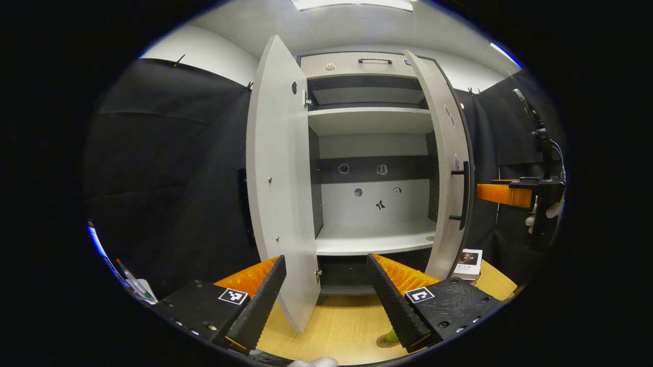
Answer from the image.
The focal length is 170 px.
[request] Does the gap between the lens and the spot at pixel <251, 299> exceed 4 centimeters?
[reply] Yes.
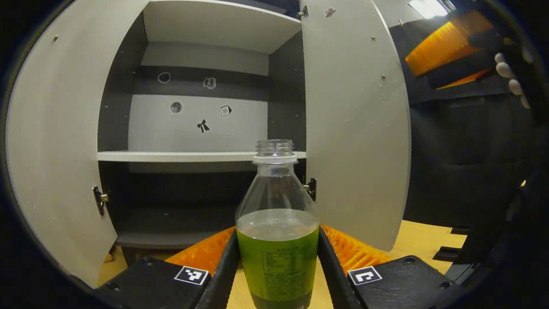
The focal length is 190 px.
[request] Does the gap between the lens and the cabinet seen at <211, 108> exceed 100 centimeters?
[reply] No.
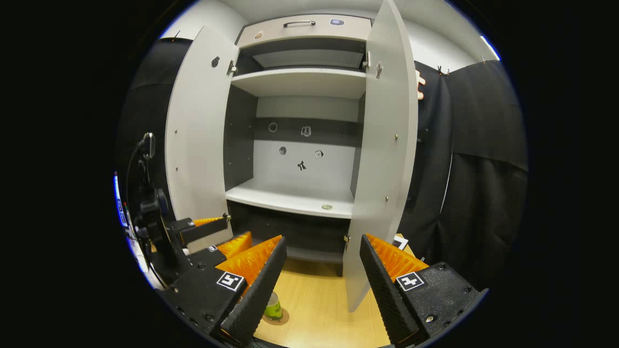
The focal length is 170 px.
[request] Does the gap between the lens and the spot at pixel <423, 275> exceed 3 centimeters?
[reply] Yes.
